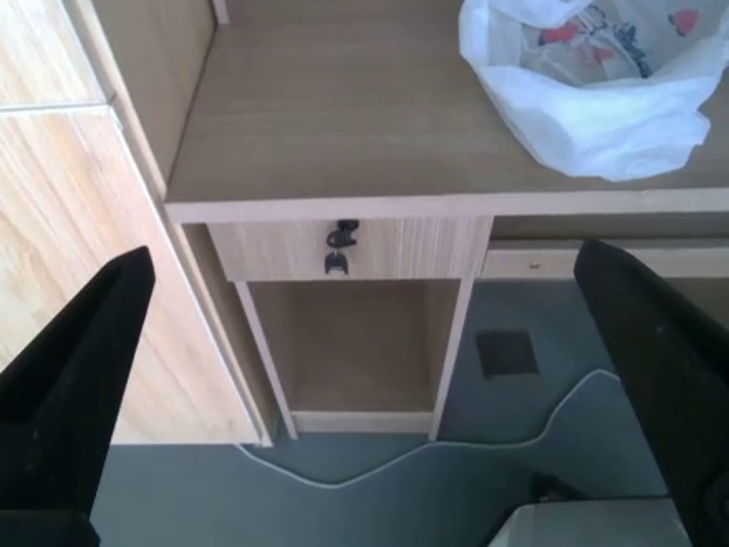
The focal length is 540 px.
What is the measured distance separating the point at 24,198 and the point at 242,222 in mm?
198

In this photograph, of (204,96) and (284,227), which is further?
(204,96)

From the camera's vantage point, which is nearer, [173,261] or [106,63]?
[106,63]

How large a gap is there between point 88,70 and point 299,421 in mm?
740

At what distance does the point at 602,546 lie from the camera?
0.81 metres

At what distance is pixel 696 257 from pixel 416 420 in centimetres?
53.4

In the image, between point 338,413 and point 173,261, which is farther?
point 338,413

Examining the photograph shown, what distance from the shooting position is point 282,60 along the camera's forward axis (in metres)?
0.62

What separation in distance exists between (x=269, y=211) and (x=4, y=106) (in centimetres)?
22.4

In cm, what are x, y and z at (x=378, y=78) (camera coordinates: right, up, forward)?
(1.4, 20.9, 59.4)

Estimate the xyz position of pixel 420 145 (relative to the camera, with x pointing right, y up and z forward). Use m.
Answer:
(0.052, 0.121, 0.525)

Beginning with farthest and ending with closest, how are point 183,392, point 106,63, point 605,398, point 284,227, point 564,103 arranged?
point 605,398 → point 183,392 → point 284,227 → point 564,103 → point 106,63

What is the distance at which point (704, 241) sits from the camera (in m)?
0.58

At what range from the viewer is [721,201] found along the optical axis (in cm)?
50.2

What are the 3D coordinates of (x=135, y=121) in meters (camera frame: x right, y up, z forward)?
(-0.186, 0.123, 0.428)

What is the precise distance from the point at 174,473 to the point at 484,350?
0.66m

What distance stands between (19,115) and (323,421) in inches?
28.67

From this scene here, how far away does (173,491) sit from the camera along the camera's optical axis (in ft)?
3.19

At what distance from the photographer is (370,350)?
1007 millimetres

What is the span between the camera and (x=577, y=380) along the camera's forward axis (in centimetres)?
111.3

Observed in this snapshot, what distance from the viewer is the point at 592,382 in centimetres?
111.2

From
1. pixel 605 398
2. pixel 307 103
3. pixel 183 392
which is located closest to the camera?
pixel 307 103

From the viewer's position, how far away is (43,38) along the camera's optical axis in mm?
353
